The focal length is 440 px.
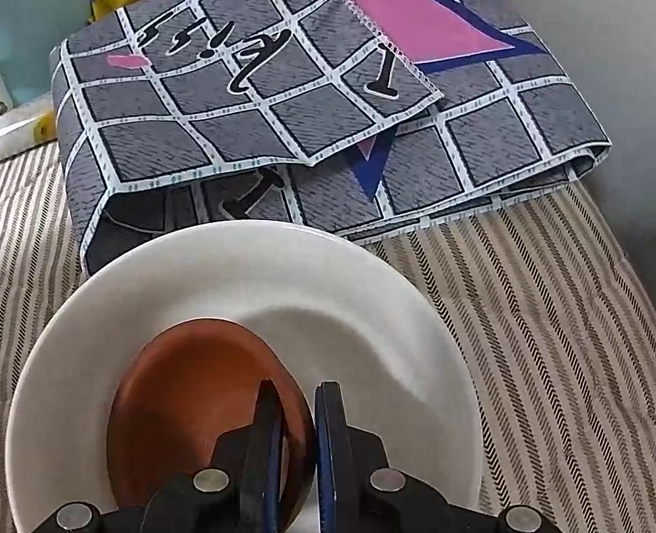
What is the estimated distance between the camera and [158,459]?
4.17 inches

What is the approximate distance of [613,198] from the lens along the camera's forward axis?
32.8cm

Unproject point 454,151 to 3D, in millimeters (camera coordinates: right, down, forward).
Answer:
(59, -53, 195)

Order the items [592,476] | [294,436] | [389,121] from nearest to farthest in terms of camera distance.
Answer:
1. [294,436]
2. [592,476]
3. [389,121]

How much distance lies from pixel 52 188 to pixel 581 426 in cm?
30.0

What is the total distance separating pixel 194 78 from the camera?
7.76 inches

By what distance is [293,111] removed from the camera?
7.61 inches

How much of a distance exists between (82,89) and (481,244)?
196 millimetres

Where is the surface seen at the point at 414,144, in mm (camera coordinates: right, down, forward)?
(41, -57, 200)

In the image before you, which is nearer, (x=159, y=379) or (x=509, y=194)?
(x=159, y=379)

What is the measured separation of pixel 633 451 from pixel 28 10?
0.428 meters

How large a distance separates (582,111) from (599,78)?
0.186 metres

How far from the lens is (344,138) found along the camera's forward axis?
183 millimetres

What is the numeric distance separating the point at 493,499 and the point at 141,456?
0.116 meters

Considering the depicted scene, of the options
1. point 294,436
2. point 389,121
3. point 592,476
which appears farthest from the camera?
point 389,121

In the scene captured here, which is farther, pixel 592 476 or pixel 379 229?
pixel 379 229

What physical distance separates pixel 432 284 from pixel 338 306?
2.77 inches

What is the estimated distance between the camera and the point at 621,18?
0.245 m

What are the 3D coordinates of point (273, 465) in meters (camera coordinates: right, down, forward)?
(-0.011, 0.041, 0.084)

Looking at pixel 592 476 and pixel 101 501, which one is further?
pixel 592 476

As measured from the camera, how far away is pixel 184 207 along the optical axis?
18.3cm

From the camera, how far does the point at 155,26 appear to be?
0.673ft

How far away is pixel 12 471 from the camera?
3.33 inches
